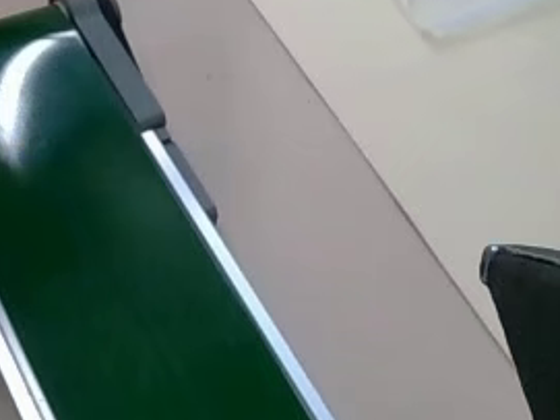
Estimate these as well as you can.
does point (317, 212) sit further than 33 inches away from the lens
(Y/N)
=> N.
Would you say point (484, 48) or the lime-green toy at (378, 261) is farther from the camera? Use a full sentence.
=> I can't answer that: there isn't a lime-green toy in the photo.
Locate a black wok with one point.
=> I can't spot any black wok.
Where in the image do you see the belt, and how far from the camera (in inches)?
=> (131, 348), 10 inches
